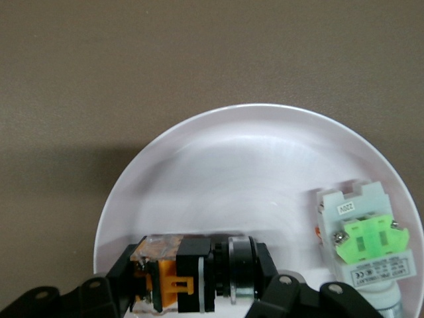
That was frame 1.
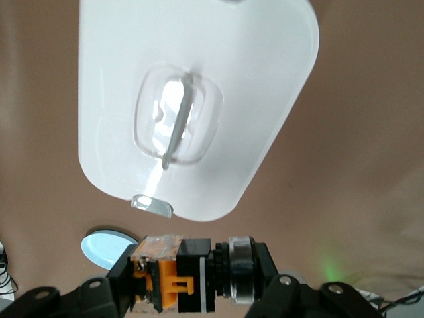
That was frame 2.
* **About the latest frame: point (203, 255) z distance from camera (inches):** 4.9
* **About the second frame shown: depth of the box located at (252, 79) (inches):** 10.7
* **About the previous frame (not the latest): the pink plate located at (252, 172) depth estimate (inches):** 6.0
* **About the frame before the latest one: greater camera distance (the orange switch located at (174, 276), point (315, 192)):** point (315, 192)
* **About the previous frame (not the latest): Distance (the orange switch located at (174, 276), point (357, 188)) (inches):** 4.3
